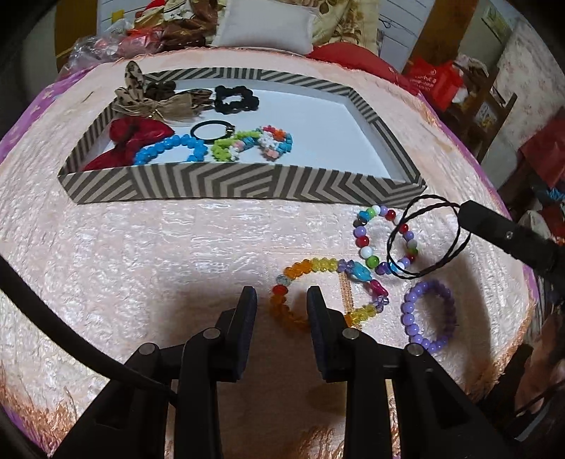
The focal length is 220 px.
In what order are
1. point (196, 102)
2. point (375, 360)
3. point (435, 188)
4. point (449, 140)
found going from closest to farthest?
point (375, 360)
point (196, 102)
point (435, 188)
point (449, 140)

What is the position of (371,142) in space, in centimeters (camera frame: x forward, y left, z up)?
(24.8, -11.6, 12.4)

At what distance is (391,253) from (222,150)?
0.554ft

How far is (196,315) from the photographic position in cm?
11.4

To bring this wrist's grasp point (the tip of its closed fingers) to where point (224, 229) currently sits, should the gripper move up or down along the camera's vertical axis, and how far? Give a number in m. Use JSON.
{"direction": "up", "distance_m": 0.040}

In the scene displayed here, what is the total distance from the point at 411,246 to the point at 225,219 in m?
0.161

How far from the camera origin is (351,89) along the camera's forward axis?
0.905ft

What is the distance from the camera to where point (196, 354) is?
64 mm

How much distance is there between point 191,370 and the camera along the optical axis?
0.183ft

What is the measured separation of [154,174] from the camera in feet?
0.400

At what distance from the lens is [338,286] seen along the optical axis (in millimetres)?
143

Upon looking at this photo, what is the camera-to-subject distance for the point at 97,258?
112mm

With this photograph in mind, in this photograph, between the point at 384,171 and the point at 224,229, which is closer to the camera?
the point at 224,229

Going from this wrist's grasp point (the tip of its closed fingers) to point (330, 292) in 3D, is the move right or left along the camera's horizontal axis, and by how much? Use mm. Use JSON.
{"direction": "right", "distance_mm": 32}

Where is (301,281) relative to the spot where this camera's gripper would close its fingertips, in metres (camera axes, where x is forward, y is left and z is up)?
(0.009, -0.012, 0.006)

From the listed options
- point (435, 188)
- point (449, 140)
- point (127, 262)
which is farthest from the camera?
point (449, 140)

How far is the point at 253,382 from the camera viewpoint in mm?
101

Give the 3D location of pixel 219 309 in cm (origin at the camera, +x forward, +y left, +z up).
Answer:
(11.9, 3.7, -4.3)

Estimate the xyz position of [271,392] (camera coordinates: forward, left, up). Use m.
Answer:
(0.100, 0.006, -0.087)

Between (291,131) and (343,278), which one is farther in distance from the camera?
(291,131)

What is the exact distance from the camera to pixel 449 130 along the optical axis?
1.661 feet

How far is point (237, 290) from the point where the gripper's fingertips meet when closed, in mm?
28

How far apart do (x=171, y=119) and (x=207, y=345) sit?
0.772 feet

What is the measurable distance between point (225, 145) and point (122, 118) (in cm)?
14.0

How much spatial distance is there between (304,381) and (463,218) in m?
0.140

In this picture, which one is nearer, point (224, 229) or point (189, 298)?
point (189, 298)

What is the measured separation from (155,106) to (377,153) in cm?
27.4
